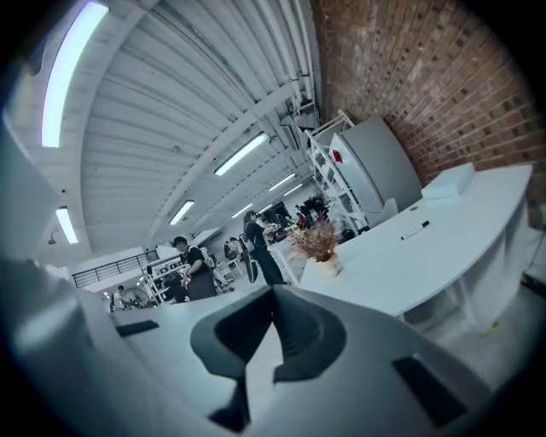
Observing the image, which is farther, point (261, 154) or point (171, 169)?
point (261, 154)

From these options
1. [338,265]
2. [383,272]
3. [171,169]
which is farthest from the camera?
[171,169]

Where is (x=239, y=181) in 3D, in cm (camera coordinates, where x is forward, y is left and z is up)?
(389.1, 108.4, 124.3)

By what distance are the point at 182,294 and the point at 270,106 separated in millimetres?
4530

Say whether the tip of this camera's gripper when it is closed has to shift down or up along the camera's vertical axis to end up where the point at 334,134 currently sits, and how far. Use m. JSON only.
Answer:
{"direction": "up", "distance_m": 0.861}

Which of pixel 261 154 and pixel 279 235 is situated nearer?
pixel 279 235

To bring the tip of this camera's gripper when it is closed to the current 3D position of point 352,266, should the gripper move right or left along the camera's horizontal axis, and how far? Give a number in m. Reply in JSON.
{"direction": "right", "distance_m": 0.338}

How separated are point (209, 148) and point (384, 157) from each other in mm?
2542

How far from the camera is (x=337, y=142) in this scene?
1.07m

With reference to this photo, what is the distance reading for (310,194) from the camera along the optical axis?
419.4 cm

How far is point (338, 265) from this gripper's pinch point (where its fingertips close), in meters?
0.50

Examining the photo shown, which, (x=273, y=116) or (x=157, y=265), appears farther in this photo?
(x=157, y=265)

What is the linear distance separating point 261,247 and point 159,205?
273.9 centimetres

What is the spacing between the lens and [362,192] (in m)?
1.20

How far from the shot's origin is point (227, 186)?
12.435 ft

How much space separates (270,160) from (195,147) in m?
2.26

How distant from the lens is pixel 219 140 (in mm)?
1939

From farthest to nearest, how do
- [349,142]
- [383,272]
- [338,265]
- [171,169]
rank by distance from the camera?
[171,169]
[349,142]
[338,265]
[383,272]

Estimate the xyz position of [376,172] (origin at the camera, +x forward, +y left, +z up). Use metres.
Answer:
(0.935, -0.920, 0.430)

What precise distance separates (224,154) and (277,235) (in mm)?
2001

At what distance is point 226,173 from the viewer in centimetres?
314.0

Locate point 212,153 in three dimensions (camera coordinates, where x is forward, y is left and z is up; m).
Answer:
(2.035, 1.092, 1.214)

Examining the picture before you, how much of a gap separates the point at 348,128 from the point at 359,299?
7.067ft

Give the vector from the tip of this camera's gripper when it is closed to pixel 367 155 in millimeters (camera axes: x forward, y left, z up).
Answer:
(835, -850, 640)

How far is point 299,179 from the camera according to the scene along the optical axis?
4.00 meters

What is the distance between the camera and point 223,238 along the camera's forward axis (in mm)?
4561

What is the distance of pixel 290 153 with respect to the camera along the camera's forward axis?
3538mm
